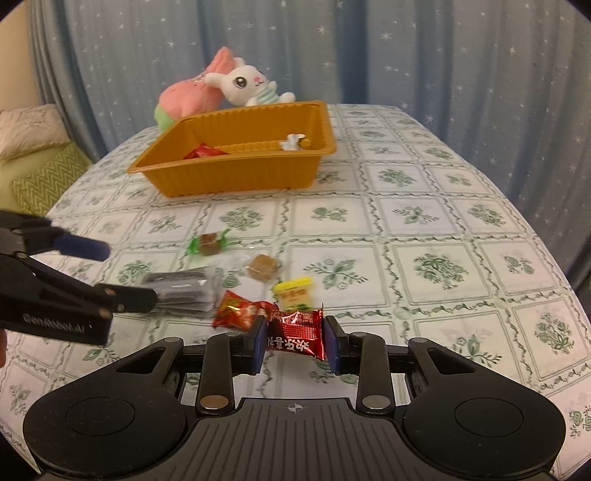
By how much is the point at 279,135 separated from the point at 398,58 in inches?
19.78

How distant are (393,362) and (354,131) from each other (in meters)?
0.507

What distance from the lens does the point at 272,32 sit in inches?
25.38

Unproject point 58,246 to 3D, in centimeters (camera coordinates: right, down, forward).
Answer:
(-18.4, -0.8, 15.6)

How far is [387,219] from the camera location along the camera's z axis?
0.957ft

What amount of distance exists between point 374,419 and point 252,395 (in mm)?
136

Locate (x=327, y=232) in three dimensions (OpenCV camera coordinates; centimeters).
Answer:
(3.3, -2.4, 28.2)

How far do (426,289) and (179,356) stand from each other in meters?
0.204

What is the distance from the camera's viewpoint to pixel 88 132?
1030mm

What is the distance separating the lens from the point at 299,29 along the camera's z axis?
582 mm

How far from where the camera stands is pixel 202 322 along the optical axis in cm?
21.1

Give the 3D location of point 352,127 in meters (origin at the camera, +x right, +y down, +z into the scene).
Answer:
(0.117, -0.264, 0.517)

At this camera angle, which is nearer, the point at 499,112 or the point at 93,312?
the point at 93,312

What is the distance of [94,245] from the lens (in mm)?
191

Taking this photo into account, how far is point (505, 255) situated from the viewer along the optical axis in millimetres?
235

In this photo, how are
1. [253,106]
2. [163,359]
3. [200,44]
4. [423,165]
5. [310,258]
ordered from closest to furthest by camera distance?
[163,359]
[310,258]
[423,165]
[253,106]
[200,44]

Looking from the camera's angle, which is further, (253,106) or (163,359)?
(253,106)

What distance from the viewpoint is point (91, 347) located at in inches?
7.58

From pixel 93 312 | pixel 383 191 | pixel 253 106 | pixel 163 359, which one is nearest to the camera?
pixel 163 359

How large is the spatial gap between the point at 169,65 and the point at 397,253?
3.356 ft

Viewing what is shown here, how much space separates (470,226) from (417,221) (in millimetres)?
69

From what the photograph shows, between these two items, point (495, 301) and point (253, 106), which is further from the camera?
point (253, 106)

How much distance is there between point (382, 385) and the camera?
6.3 cm
